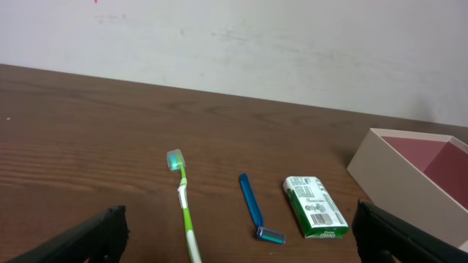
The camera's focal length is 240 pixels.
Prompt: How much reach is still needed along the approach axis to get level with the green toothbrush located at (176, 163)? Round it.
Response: 0.22 metres.

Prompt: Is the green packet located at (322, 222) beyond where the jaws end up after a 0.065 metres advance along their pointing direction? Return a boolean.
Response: True

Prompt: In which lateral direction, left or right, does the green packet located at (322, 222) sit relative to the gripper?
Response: Right.

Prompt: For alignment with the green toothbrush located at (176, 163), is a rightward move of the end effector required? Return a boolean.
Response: False

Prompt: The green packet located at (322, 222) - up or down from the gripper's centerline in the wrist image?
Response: Down.

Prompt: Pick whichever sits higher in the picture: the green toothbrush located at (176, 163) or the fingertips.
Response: The green toothbrush located at (176, 163).

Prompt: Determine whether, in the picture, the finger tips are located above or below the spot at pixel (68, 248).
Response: Above.

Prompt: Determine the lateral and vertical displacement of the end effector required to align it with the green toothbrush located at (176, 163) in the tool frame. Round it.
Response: Left by 0.09 metres; down by 0.12 metres.

